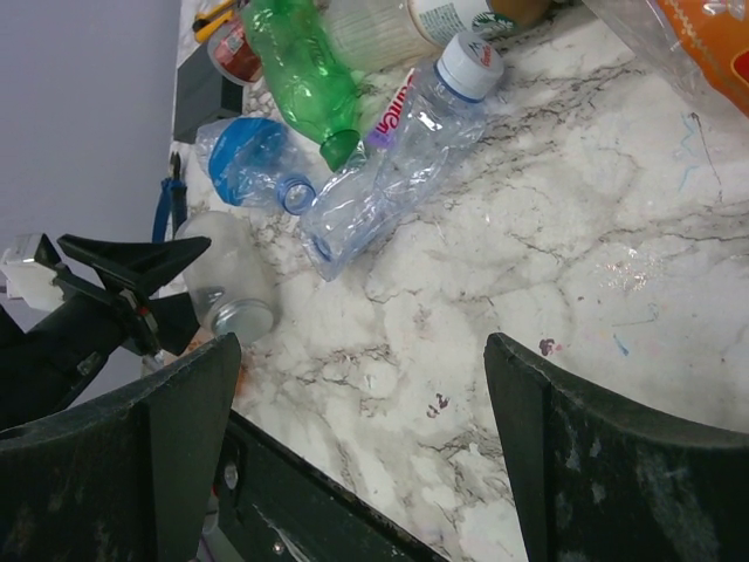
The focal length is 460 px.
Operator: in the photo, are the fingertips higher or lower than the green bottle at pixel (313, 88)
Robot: lower
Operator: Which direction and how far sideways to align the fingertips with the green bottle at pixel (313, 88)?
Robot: 3.9 cm to the left
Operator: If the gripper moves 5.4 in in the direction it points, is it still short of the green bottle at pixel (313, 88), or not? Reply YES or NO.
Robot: YES
